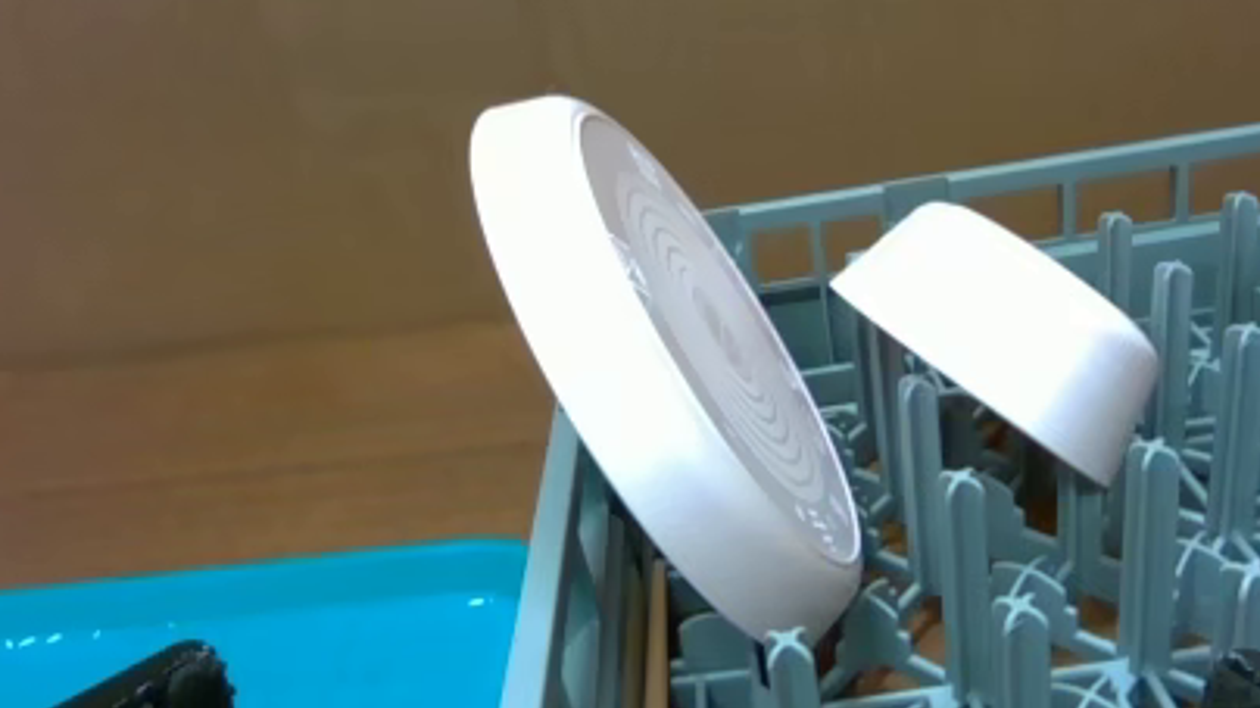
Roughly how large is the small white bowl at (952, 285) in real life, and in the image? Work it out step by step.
Actual size ≈ 10.0 cm
Opposite edges: (886, 234), (1137, 418)
Apparent size = √((1137 − 886)² + (418 − 234)²) = 311 px
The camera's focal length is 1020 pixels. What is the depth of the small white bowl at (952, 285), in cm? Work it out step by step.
Distance from the camera = focal length × actual size ÷ apparent size = 1020 × 10.0 ÷ 311 = 32.8 cm
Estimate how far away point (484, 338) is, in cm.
62.7
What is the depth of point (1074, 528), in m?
0.34
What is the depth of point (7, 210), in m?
0.64
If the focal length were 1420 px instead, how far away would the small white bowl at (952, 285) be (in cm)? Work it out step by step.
Distance from the camera = focal length × actual size ÷ apparent size = 1420 × 10.0 ÷ 311 = 45.7 cm
